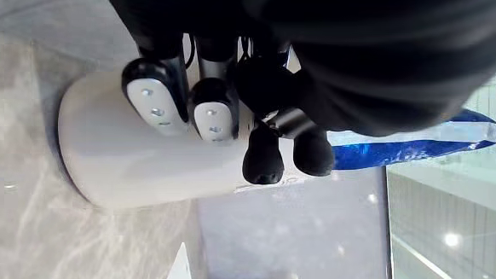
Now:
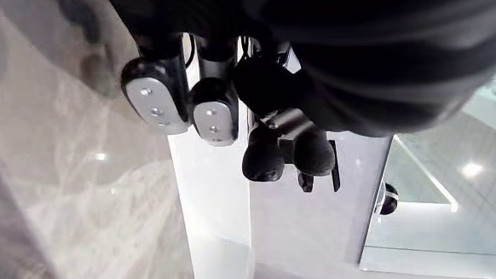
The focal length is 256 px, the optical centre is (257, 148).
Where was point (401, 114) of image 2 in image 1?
on the gripper
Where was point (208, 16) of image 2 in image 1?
on the gripper
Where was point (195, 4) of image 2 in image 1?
on the gripper
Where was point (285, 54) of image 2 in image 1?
on the gripper
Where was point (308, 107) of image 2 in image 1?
on the gripper
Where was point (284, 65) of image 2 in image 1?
on the gripper
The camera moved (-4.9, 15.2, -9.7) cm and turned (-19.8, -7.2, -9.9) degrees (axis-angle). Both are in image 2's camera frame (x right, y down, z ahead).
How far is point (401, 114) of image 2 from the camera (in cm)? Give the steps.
Same point in image 1: it moves with the camera, so can't triangulate
Depth by eye ~ 6.0 cm
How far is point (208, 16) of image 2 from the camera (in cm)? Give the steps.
Same point in image 1: it moves with the camera, so can't triangulate
Depth by eye ~ 6.8 cm
